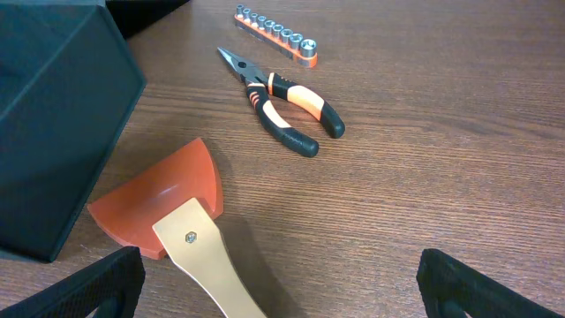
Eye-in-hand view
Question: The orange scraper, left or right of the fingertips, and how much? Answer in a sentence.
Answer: The horizontal offset in the image from the tool tip to the orange scraper is 0.09 meters to the left.

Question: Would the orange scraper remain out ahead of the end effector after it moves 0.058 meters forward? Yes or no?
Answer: Yes.

